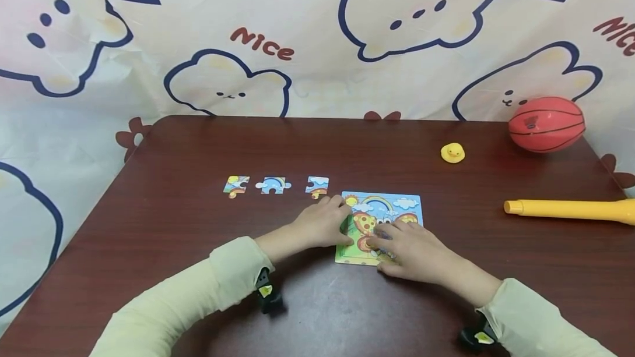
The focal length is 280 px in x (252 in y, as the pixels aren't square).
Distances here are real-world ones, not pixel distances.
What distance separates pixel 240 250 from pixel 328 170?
0.895 ft

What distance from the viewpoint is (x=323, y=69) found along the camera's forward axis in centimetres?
54.6

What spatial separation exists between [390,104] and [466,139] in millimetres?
189

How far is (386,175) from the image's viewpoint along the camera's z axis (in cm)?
55.2

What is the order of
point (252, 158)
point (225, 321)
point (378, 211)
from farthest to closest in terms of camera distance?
1. point (252, 158)
2. point (378, 211)
3. point (225, 321)

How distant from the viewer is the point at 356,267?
0.448 m

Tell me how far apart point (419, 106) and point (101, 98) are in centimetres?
63.0

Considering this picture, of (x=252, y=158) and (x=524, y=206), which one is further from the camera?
(x=252, y=158)

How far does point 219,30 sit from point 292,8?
0.129 metres

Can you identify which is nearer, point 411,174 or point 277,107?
point 411,174

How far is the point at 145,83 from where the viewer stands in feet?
1.948

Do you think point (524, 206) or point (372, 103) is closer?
point (524, 206)

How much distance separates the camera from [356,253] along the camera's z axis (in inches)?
18.07

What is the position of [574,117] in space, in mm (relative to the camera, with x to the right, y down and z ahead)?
(470, -124, 473)

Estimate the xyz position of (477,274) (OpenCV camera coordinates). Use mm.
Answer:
(194, 129, 332)

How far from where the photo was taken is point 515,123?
0.534 metres

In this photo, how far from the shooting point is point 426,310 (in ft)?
1.318

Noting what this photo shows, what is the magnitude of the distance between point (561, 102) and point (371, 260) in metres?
0.487

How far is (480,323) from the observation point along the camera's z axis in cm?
32.3

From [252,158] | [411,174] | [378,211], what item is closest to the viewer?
[378,211]

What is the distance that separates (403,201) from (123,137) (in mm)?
591

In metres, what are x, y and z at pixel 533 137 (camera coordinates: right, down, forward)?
(0.411, -0.086, 0.500)

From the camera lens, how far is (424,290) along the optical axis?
1.375ft
